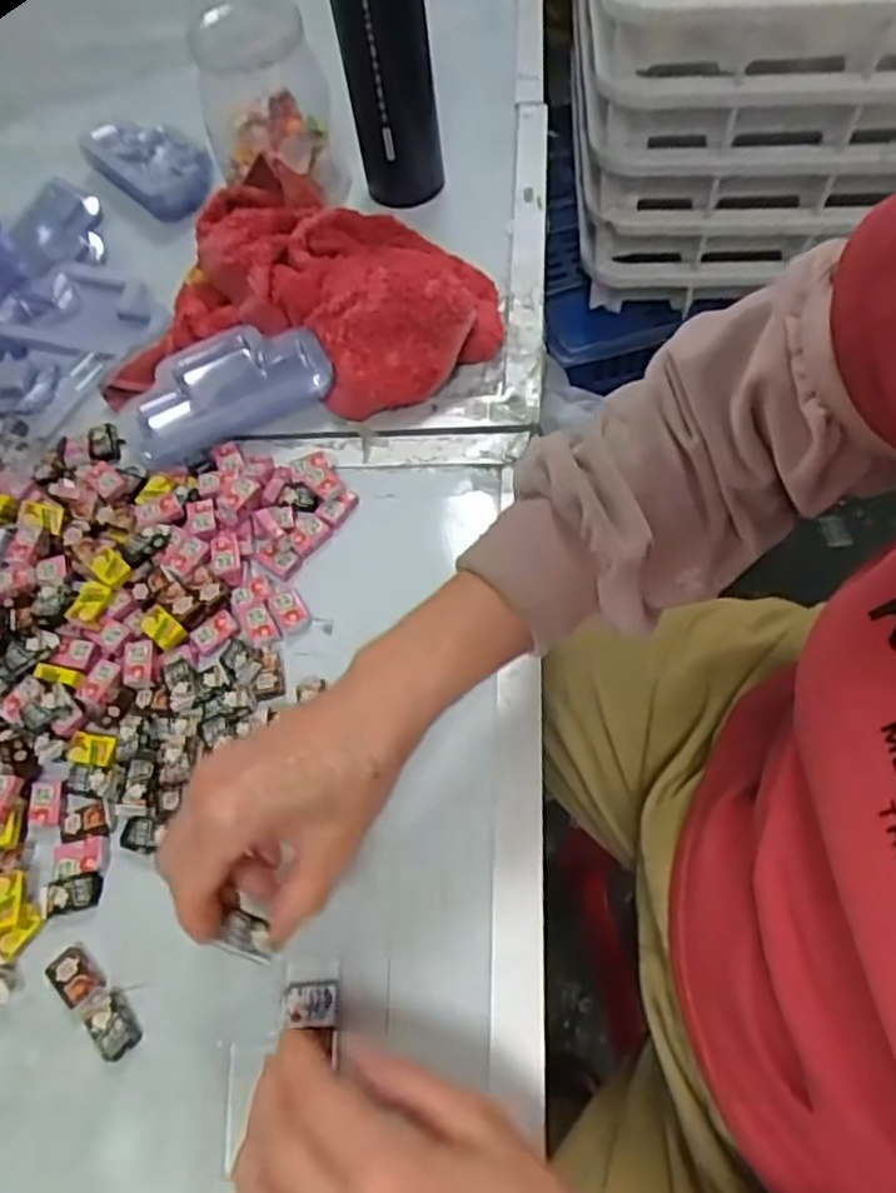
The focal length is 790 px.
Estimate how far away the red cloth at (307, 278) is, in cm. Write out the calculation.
Opposite edges: (129, 359), (493, 357)
Real size ≈ 25.7 cm
Apparent size = √((493 − 129)² + (359 − 357)²) = 364 px
Depth = focal length × real size ÷ apparent size = 790 × 25.7 ÷ 364 = 55.8 cm
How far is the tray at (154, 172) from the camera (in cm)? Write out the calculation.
Opposite edges: (95, 128), (197, 209)
Real size ≈ 11.0 cm
Apparent size = √((197 − 95)² + (209 − 128)²) = 130 px
Depth = focal length × real size ÷ apparent size = 790 × 11.0 ÷ 130 = 66.8 cm
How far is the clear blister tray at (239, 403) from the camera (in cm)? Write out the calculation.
Opposite edges: (124, 437), (320, 344)
Real size ≈ 14.7 cm
Apparent size = √((320 − 124)² + (437 − 344)²) = 217 px
Depth = focal length × real size ÷ apparent size = 790 × 14.7 ÷ 217 = 53.5 cm
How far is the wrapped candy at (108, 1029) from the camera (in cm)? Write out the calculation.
Opposite edges: (95, 995), (128, 1052)
Real size ≈ 3.1 cm
Apparent size = √((128 − 95)² + (1052 − 995)²) = 66 px
Depth = focal length × real size ÷ apparent size = 790 × 3.1 ÷ 66 = 37.1 cm
